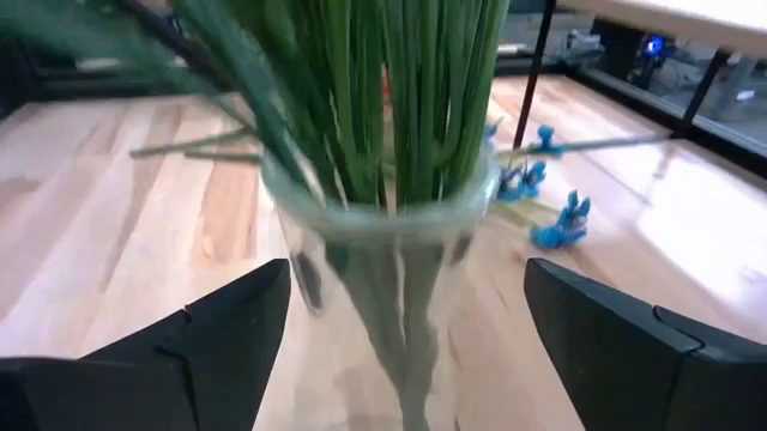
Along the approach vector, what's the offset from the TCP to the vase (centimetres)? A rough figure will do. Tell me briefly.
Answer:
Close to 4 centimeters.
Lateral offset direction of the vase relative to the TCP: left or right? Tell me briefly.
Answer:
Should be left.
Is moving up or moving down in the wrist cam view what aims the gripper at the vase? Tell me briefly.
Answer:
Down, in the camera frame.
